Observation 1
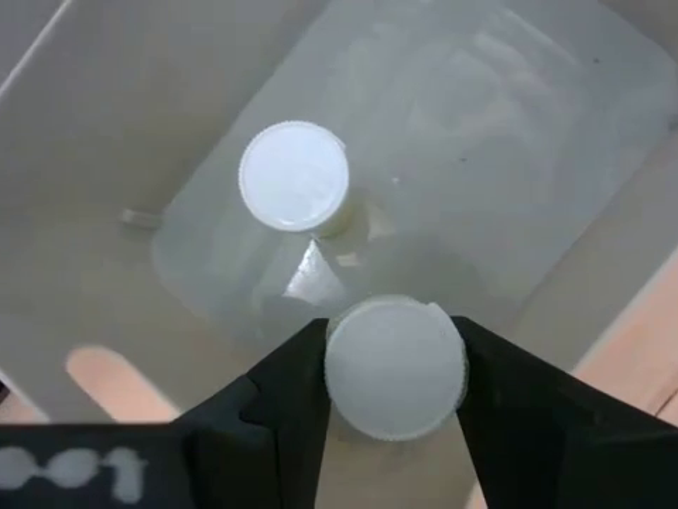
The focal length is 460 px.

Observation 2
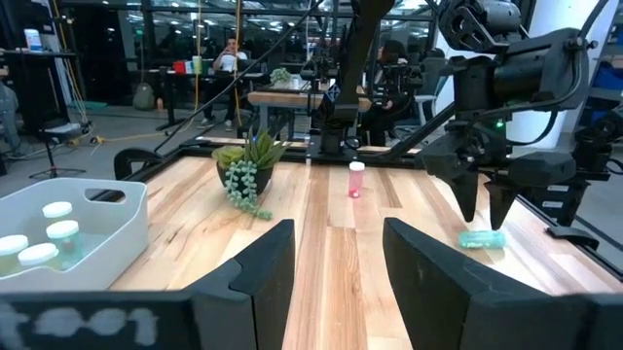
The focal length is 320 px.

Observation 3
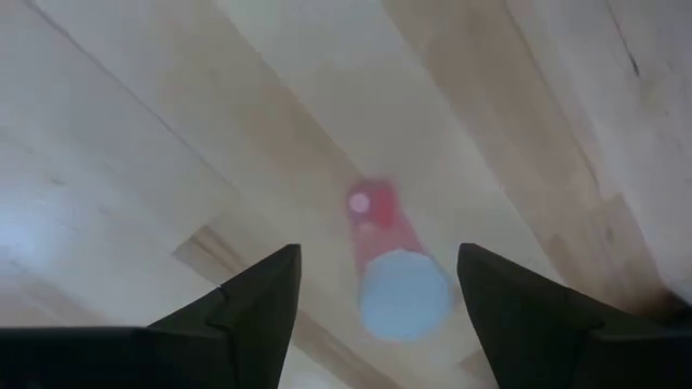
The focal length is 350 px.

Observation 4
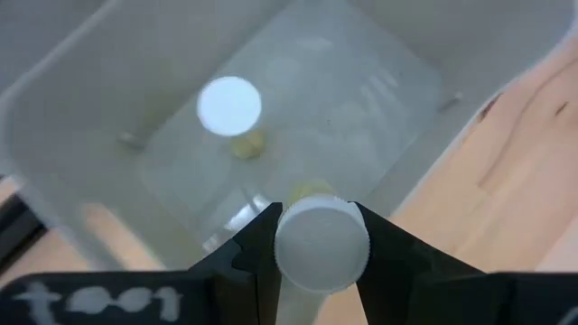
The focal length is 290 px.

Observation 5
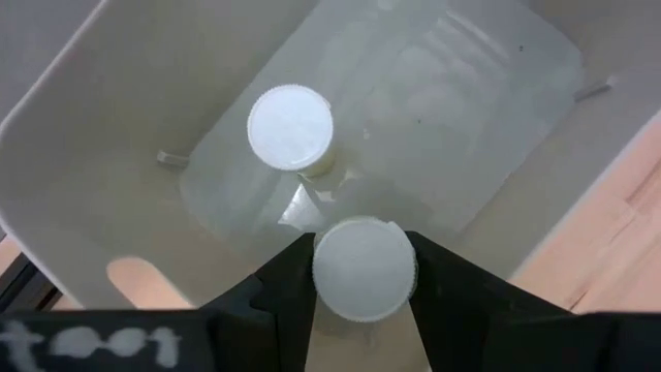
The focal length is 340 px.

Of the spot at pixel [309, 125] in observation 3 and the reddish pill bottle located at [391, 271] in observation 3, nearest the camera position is the reddish pill bottle located at [391, 271] in observation 3.
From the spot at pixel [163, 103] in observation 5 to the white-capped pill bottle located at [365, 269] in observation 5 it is 9.8 centimeters.
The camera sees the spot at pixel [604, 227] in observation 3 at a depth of 17.7 centimeters.
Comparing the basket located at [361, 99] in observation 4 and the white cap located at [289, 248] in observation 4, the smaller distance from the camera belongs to the white cap.
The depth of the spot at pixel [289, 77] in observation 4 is 18.7 centimeters.
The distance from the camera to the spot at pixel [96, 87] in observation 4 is 12.6 centimeters.
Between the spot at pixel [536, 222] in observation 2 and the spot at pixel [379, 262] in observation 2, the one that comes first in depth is the spot at pixel [379, 262] in observation 2.
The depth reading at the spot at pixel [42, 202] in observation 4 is 10.2 centimeters.
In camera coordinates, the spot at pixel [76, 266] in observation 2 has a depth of 28.0 centimeters.
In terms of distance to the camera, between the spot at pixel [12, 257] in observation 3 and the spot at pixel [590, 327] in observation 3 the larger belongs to the spot at pixel [12, 257] in observation 3.
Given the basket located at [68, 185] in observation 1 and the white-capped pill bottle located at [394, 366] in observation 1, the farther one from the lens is the basket.
